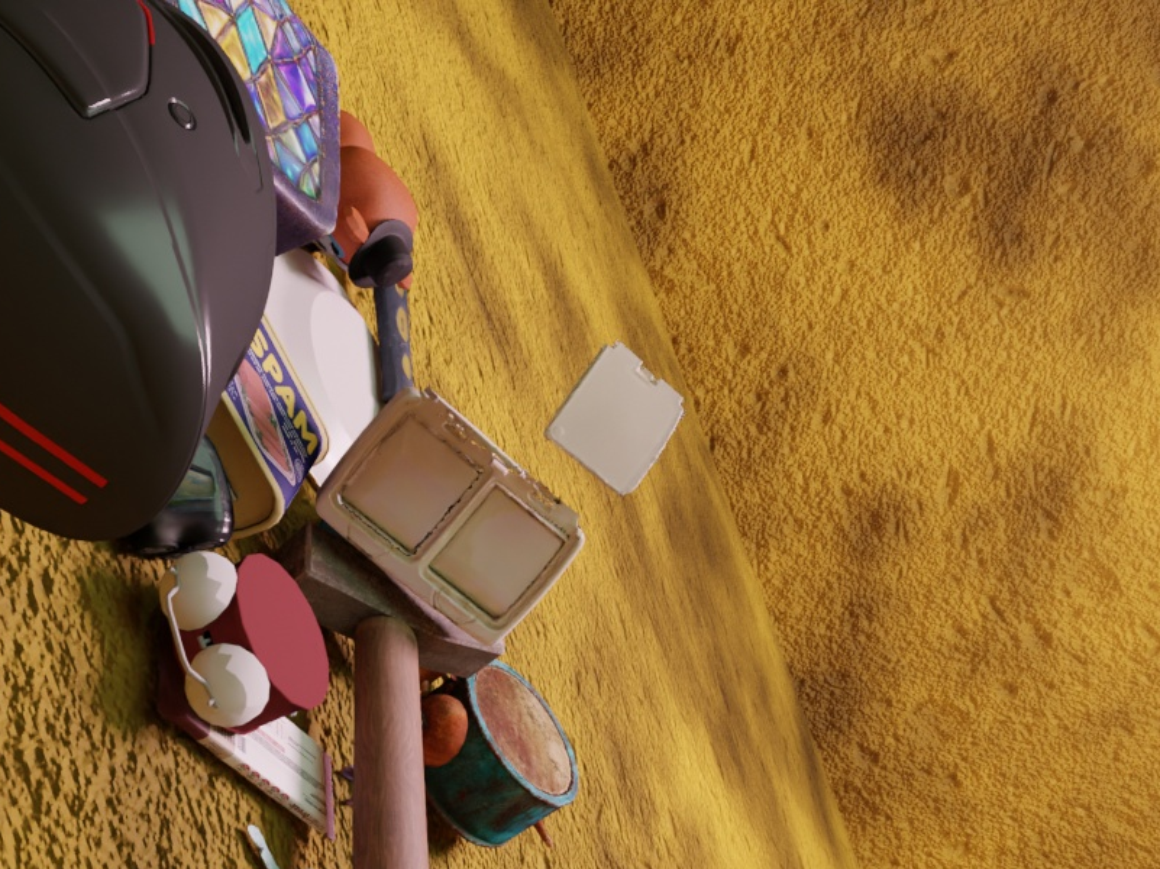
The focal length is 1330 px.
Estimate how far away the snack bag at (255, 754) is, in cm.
69.6
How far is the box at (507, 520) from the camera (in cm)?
74.1
